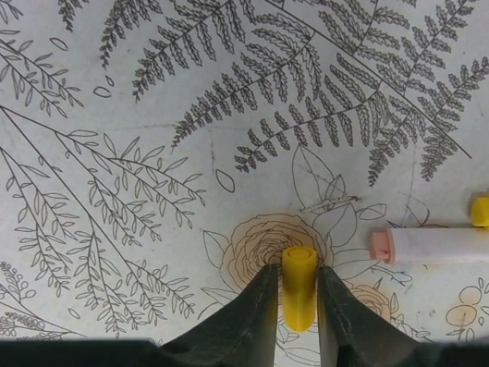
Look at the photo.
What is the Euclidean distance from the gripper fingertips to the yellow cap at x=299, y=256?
10 millimetres
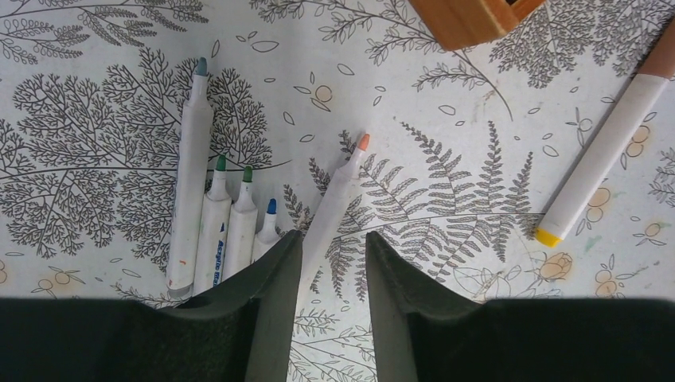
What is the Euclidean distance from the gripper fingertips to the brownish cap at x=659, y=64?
170 millimetres
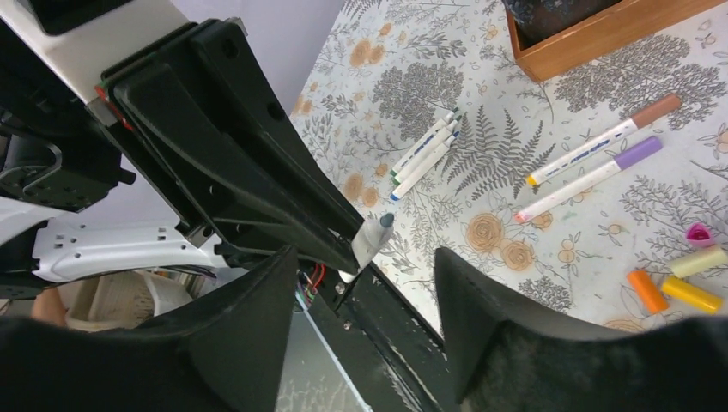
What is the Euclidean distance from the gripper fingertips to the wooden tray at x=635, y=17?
300 millimetres
